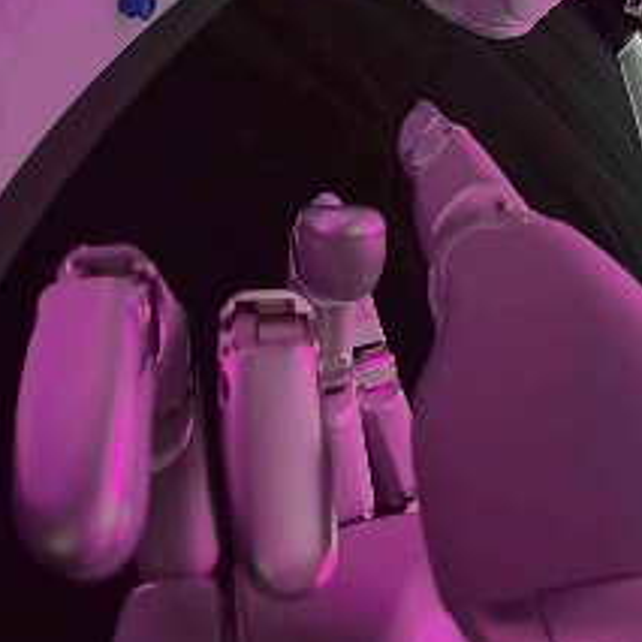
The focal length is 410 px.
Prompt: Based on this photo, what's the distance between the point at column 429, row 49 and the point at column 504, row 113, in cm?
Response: 33cm

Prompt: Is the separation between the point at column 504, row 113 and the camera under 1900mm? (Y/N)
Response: Y

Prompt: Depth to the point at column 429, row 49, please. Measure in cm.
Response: 113cm

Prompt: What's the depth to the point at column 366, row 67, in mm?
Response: 981mm

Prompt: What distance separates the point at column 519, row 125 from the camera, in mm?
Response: 1228mm

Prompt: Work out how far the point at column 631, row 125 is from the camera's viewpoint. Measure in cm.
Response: 172cm

